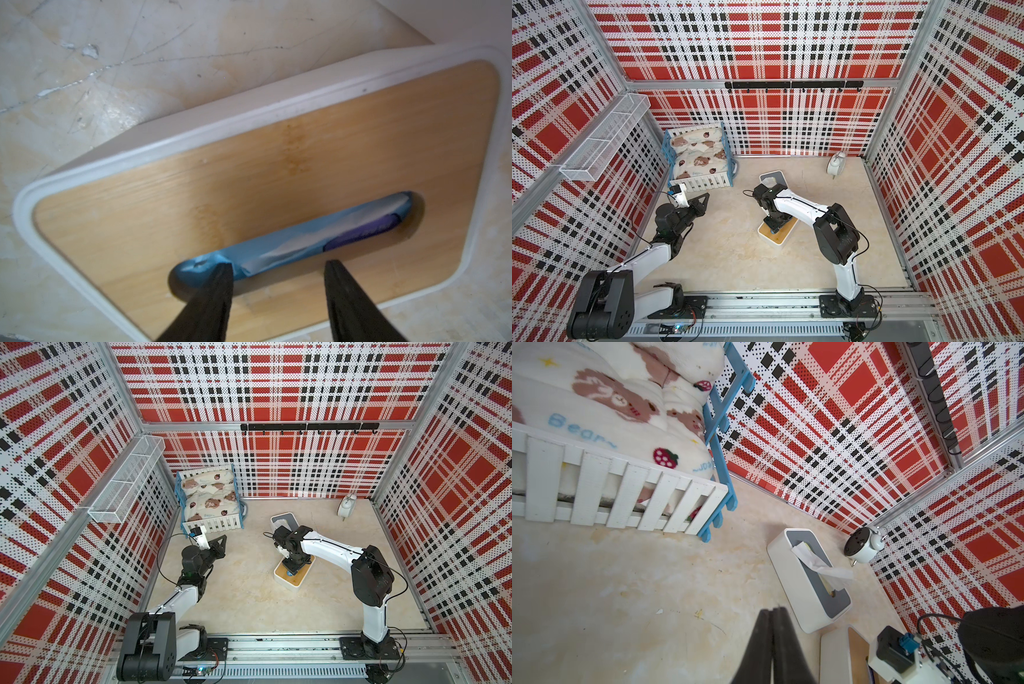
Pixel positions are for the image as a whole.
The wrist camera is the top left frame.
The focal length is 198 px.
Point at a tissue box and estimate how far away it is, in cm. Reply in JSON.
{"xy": [266, 162], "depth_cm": 7.0}
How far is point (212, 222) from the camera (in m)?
0.076
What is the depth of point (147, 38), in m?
0.099
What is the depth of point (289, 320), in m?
0.109
